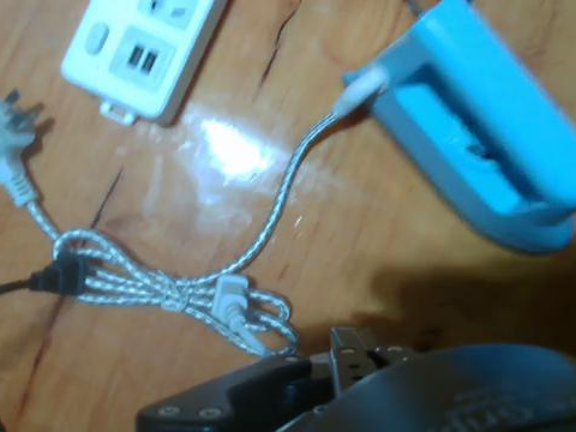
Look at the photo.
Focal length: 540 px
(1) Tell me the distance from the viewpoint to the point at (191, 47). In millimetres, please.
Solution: 329 mm
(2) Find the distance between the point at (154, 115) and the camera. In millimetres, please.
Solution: 329 mm
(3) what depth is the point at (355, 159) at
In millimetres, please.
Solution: 358 mm
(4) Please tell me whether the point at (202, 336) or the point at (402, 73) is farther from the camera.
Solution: the point at (202, 336)
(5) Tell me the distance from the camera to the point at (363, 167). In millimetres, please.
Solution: 358 mm
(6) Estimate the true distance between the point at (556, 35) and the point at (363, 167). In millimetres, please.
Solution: 148 mm
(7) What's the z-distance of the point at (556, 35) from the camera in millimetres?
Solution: 359 mm
